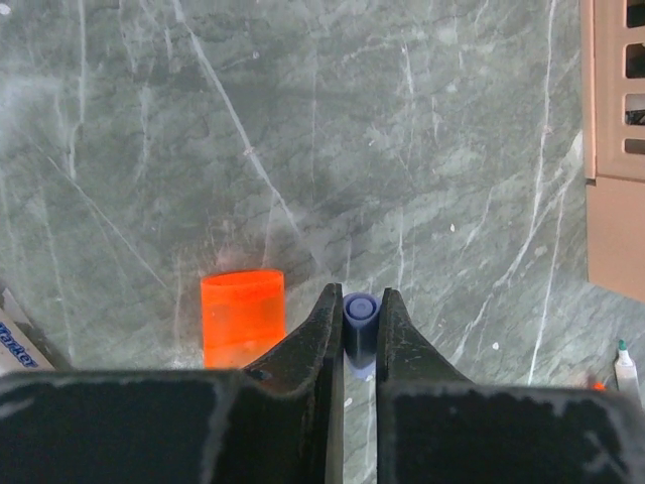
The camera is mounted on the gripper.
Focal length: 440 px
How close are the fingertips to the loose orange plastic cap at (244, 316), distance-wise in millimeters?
Roughly 41 mm
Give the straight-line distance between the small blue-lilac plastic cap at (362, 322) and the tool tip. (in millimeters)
Roughly 30 mm
